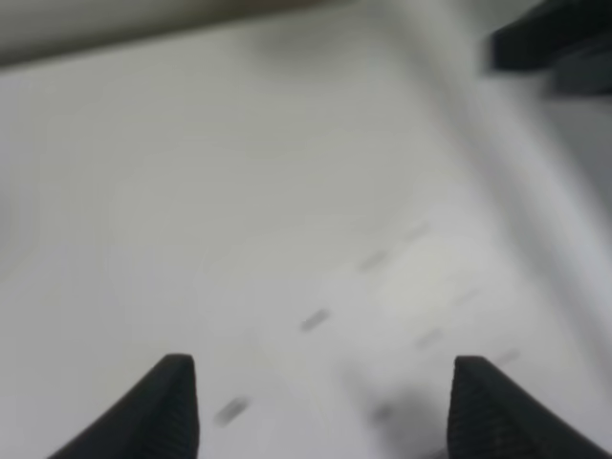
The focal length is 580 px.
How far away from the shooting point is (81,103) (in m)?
0.319

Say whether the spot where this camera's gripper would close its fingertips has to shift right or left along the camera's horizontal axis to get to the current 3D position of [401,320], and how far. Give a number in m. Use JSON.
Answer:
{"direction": "right", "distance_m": 0.061}

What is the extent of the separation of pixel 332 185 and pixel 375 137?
9.6 centimetres

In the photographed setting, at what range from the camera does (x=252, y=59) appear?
442mm

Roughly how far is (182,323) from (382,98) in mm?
330

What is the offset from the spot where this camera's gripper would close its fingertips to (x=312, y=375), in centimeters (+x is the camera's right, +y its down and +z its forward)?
(-0.3, 5.2, 21.3)

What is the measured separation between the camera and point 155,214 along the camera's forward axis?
0.316 meters

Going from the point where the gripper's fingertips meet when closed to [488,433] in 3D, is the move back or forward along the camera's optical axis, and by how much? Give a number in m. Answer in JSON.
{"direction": "back", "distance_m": 0.024}

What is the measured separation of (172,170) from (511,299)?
0.350m

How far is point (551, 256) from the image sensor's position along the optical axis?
646 millimetres

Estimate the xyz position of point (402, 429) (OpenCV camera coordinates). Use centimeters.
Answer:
(5.7, 12.3, 36.5)

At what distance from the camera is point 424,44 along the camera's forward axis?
662 millimetres

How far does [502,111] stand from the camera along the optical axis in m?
0.697

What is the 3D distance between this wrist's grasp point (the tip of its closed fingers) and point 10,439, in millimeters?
163

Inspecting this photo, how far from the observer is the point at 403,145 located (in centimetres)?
53.2

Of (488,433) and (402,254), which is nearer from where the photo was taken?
(488,433)

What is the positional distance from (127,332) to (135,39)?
0.647ft

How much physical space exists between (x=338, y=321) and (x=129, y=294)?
0.141m

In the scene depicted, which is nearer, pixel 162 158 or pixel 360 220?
pixel 162 158

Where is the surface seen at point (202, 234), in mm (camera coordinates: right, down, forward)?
(-62, 1, 331)

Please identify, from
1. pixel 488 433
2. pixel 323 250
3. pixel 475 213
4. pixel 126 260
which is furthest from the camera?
pixel 475 213

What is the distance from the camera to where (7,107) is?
0.949 feet

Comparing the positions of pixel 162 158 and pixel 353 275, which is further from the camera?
pixel 353 275

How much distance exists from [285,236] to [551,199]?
0.454 m

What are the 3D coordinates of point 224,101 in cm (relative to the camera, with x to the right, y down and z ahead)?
(-6.0, -9.0, 39.8)

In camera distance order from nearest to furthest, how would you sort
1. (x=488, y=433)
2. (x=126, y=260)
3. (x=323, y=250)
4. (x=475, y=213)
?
(x=488, y=433) → (x=126, y=260) → (x=323, y=250) → (x=475, y=213)

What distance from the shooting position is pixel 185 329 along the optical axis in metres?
0.296
